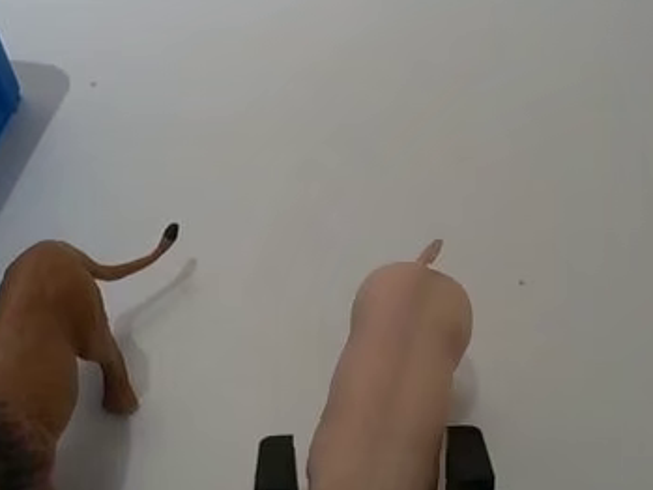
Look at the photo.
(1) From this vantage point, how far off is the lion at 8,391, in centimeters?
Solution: ~15.6 centimeters
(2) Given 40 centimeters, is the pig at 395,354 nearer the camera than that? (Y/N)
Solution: Y
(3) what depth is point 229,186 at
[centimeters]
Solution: ~26.5 centimeters
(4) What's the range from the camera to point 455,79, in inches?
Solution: ~11.8 inches
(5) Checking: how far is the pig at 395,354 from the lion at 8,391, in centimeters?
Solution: ~8.5 centimeters
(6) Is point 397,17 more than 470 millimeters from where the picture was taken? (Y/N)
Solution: N
